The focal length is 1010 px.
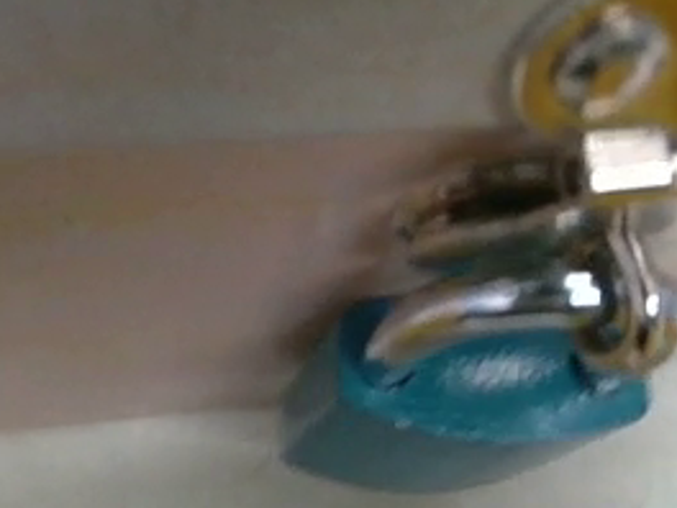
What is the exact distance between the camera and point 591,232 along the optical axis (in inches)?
2.48

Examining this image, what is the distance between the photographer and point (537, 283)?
6.7 cm

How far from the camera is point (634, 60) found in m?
0.046

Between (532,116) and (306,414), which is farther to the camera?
(306,414)

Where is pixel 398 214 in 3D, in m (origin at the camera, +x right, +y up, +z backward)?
(0.004, 0.003, -0.064)

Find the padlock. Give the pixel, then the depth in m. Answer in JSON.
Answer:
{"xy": [480, 388], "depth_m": 0.079}

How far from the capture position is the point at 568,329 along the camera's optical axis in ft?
0.237

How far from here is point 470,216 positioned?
0.062m

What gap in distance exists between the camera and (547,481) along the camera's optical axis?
4.43 inches

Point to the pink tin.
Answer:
(6, 93)

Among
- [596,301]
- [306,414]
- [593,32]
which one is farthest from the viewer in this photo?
[306,414]

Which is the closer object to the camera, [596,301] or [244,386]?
[596,301]

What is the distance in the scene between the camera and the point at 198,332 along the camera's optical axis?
0.083 metres

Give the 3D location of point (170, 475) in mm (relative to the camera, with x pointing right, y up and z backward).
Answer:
(-18, -23, -107)

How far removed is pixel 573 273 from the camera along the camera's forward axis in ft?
0.216

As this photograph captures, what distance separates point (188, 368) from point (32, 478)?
26 mm
